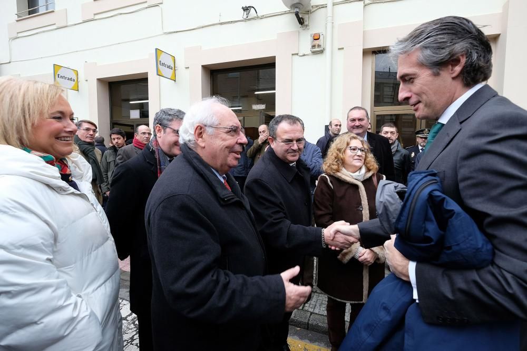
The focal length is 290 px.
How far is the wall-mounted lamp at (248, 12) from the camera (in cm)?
623.8
